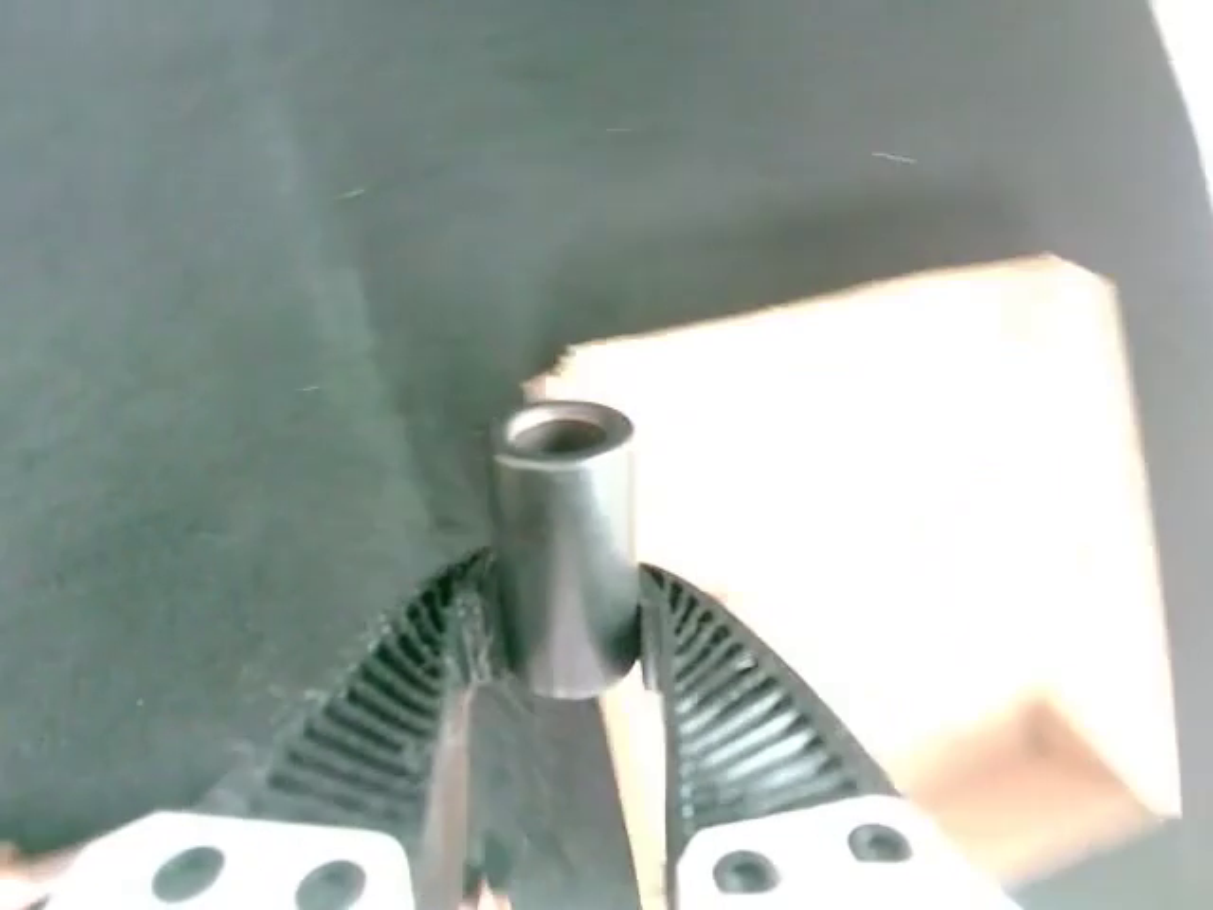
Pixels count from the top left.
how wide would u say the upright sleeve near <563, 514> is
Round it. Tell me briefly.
Around 2 centimetres across.
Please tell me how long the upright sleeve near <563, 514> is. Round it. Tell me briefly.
Approximately 4 centimetres.
